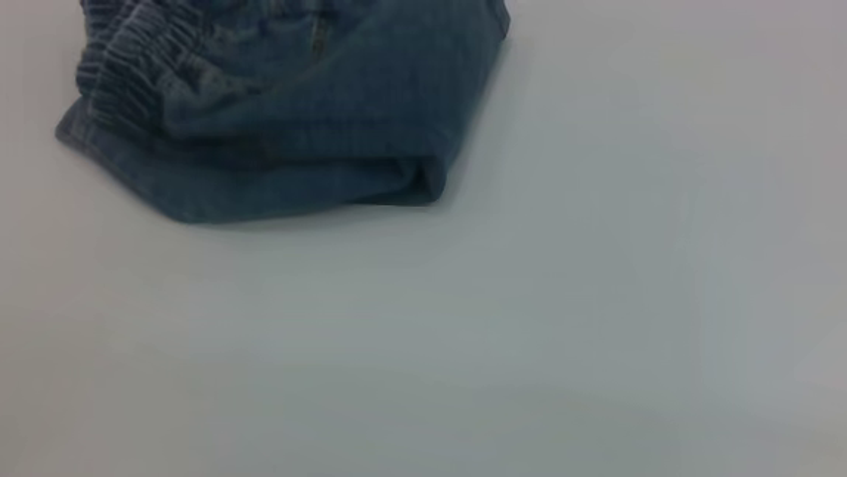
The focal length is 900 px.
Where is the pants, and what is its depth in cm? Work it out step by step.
Position in the image: (288, 104)
Endpoints: (67, 112), (474, 112)
Apparent size = 474 - 67 = 407 px
Physical size: about 26.3 cm
Distance = focal length * physical size / apparent size = 900 * 26.3 / 407 = 58.2 cm
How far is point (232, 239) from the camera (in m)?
0.527
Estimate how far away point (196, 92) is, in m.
0.543
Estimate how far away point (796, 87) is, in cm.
58.7
